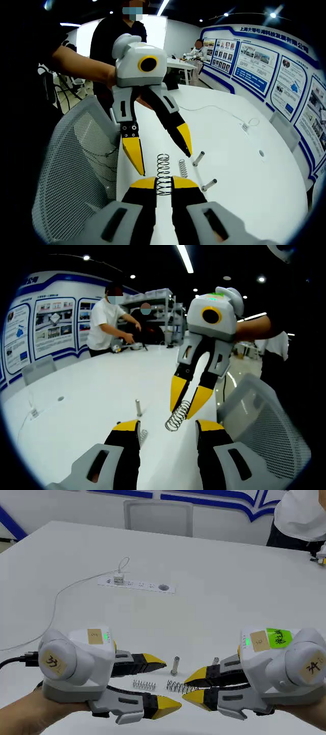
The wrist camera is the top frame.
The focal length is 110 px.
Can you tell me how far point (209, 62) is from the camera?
313.1 centimetres

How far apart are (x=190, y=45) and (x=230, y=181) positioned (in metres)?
4.909

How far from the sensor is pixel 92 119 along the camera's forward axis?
246 mm

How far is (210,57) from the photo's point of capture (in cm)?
299.8

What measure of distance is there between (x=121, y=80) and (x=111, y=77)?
0.066 m

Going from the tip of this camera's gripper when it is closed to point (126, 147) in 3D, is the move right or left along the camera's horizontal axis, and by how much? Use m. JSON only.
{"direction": "left", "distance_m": 0.049}

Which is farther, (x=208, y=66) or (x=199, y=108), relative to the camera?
(x=208, y=66)

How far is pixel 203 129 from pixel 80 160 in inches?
16.93

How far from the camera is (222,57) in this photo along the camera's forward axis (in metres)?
2.437

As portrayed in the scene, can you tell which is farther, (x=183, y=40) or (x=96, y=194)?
(x=183, y=40)

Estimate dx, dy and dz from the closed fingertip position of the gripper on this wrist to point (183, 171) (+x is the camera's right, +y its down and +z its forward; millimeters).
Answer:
(45, 58, 141)

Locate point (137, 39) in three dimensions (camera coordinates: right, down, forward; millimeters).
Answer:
(-44, -139, 125)

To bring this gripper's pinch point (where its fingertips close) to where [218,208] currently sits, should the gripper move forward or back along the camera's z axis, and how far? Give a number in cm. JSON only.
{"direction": "back", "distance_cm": 8.0}

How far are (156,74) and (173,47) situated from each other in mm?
4636

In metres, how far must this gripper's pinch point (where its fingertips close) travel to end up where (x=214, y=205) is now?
0.083

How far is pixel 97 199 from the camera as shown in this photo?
0.179 meters

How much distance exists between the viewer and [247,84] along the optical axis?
1805mm

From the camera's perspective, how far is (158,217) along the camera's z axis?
0.170 metres

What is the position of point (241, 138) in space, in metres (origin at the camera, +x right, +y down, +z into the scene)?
(0.355, 0.057, 0.407)

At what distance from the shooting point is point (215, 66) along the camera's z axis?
2.852 m

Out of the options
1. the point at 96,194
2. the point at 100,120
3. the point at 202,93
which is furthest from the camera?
the point at 202,93

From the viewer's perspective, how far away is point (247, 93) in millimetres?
1844

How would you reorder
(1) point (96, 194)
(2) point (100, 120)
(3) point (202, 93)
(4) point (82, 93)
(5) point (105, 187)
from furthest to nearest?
1. (4) point (82, 93)
2. (3) point (202, 93)
3. (2) point (100, 120)
4. (5) point (105, 187)
5. (1) point (96, 194)

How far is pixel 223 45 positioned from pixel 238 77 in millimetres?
1251

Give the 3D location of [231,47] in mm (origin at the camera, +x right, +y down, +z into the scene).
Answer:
(1843, -2204, 1946)

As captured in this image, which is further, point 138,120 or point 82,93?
point 82,93

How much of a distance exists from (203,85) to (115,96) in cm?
394.6
